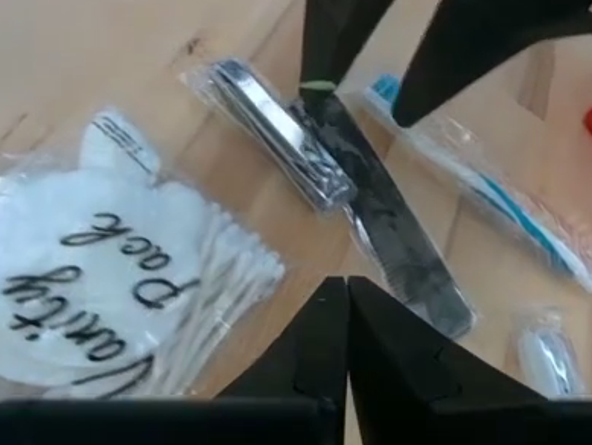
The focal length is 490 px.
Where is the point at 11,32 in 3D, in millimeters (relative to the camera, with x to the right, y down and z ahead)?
(-107, -71, 185)

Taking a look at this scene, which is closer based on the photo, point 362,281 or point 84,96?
point 362,281

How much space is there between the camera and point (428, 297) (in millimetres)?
212

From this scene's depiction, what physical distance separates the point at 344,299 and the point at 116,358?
0.236 feet

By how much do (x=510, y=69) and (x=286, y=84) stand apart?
164 mm

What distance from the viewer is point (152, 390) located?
0.14 metres

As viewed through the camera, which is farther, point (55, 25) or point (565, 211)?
point (565, 211)

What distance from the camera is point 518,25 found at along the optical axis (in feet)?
0.55

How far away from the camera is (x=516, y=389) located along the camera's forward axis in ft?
0.20

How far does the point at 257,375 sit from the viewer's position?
6.3 cm

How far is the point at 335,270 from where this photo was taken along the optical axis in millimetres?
200

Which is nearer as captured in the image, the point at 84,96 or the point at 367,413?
the point at 367,413

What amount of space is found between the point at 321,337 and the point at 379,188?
0.517ft

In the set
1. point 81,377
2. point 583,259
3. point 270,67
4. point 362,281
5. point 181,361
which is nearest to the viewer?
point 362,281

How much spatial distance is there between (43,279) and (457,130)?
21.2cm

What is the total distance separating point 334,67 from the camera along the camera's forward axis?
0.533ft

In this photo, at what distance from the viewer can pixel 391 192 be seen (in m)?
0.23

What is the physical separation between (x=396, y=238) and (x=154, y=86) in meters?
0.12

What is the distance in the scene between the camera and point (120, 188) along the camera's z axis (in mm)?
152

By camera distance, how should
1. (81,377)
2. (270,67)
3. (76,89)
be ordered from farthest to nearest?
(270,67) > (76,89) > (81,377)

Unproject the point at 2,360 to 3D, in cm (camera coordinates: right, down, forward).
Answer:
(-7.2, 3.4, 12.3)

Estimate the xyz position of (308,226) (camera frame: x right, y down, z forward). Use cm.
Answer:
(0.5, 0.2, 20.4)

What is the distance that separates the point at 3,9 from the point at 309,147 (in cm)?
12.9
